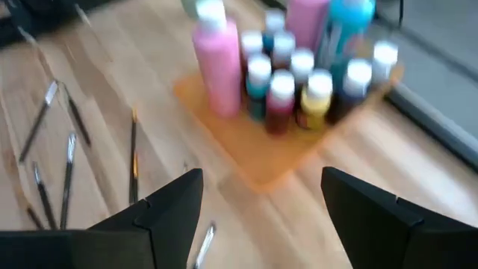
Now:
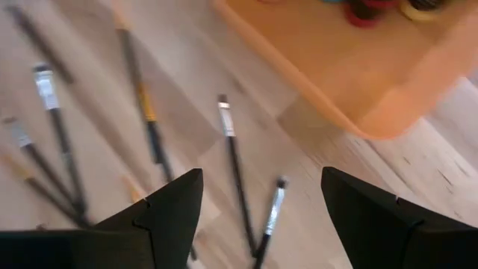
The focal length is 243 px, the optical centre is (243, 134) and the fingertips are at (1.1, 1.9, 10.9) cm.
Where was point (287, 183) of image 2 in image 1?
[216, 230]
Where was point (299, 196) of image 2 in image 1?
[224, 239]
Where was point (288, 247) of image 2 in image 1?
out of view
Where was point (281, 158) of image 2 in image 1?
[215, 211]
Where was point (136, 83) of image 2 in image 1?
[132, 152]
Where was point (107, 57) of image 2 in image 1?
[119, 136]
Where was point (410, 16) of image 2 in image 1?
[300, 135]
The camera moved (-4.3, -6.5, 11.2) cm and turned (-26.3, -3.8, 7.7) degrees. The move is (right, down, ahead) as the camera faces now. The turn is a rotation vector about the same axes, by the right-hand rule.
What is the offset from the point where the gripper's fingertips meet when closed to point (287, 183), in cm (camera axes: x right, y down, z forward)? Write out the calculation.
Same point in image 1: (216, 230)
Lens distortion: small
Without the rotation = (216, 230) rotated by (26.3, 3.8, -7.7) degrees = (239, 115)
Parallax in y = 115 - 183 = -68 px
Pixels from centre = 115 - 134 = -19 px
Depth = (focal length · move down - pixels from centre · move ahead) / parallax = (243 · (-6.5) - (-19) · 11.2) / (-68) = (-1579.5 - (-212.8)) / (-68) = -1366.7 / (-68) = 20.1 cm
Right of the camera = (x - centre x) · depth / focal length = (287 - 243) · 20.1 / 243 = 3.6 cm
Down from the camera = (y - centre y) · depth / focal length = (183 - 134) · 20.1 / 243 = 4.1 cm
Offset = (right, down, depth) - fingertips = (3.6, 4.1, 20.1) - (1.1, 1.9, 10.9) = (2.5, 2.2, 9.2) cm
If I closed now, would that point be between the fingertips? no
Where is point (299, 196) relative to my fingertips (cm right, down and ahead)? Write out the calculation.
Same point in image 1: (224, 239)
Lens distortion: small
Without the rotation = (224, 239) rotated by (26.3, 3.8, -7.7) degrees = (247, 122)
Parallax in y = 122 - 196 = -74 px
Pixels from centre = 122 - 134 = -12 px
Depth = (focal length · move down - pixels from centre · move ahead) / parallax = (243 · (-6.5) - (-12) · 11.2) / (-74) = (-1579.5 - (-134.4)) / (-74) = -1445.1 / (-74) = 19.5 cm
Right of the camera = (x - centre x) · depth / focal length = (299 - 243) · 19.5 / 243 = 4.5 cm
Down from the camera = (y - centre y) · depth / focal length = (196 - 134) · 19.5 / 243 = 5.0 cm
Offset = (right, down, depth) - fingertips = (4.5, 5.0, 19.5) - (1.1, 1.9, 10.9) = (3.4, 3.1, 8.6) cm
If I closed now, would that point be between the fingertips? no
